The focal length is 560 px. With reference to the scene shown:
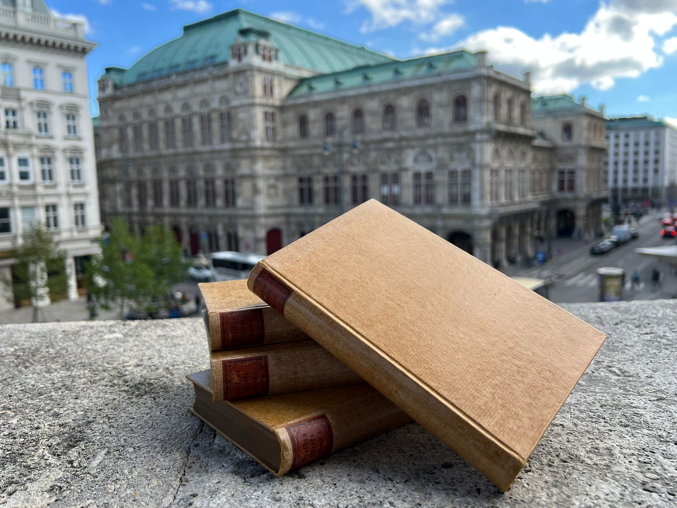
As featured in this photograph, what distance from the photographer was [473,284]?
3162 mm

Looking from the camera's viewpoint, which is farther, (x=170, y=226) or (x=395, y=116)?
(x=170, y=226)

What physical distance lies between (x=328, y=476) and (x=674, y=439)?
6.07ft

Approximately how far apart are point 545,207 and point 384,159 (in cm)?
1949

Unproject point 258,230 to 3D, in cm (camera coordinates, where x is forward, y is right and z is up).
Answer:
(4136, -592, 178)

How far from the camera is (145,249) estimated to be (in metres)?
26.3

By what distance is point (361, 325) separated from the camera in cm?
250

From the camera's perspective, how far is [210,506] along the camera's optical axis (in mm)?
2452

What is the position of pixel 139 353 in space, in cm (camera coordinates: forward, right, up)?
(492, -177, -88)

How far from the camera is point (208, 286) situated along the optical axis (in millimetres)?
3641

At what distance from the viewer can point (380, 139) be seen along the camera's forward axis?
37.3m

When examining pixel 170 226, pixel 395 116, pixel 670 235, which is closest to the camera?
pixel 395 116

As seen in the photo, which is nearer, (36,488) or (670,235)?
(36,488)

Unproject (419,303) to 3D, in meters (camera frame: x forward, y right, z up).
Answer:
(2.75, 0.40, -0.25)

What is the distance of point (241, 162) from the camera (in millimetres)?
41405

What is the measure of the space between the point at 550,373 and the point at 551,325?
0.48m

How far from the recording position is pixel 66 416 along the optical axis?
3501mm

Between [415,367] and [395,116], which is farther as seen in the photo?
[395,116]

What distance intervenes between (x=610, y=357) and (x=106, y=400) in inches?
151

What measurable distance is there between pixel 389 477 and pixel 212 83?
1683 inches

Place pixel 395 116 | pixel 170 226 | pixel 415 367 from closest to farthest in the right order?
pixel 415 367 < pixel 395 116 < pixel 170 226

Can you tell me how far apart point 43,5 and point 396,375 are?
3545cm

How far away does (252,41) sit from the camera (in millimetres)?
39058
